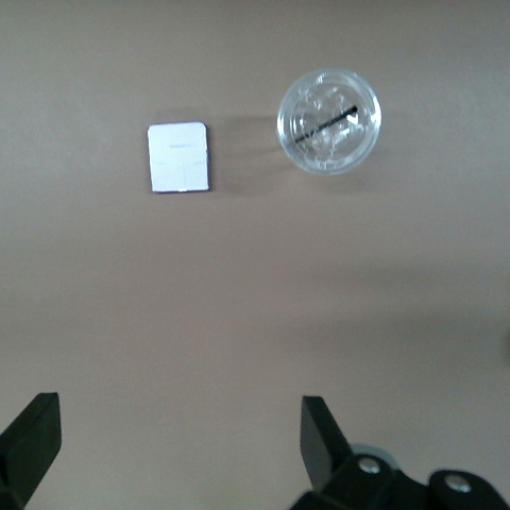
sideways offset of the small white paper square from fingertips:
left by 2.9 centimetres
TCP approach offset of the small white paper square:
37.9 centimetres
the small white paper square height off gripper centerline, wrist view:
up by 15.7 centimetres
